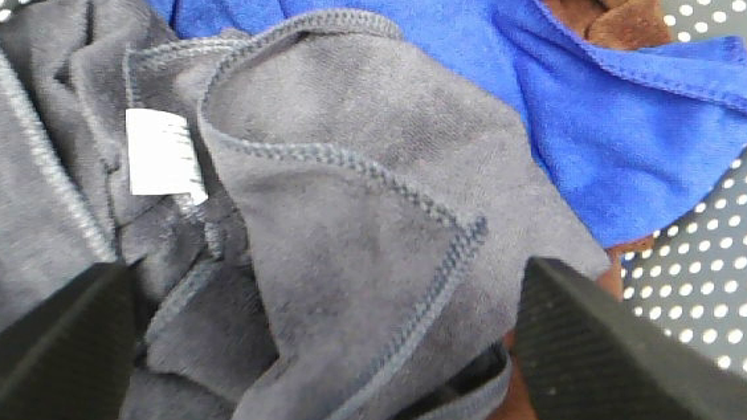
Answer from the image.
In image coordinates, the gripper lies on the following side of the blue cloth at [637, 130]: left.
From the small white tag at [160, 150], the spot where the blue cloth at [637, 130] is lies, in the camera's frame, 0.179 meters right, 0.007 meters up and 0.069 meters forward.
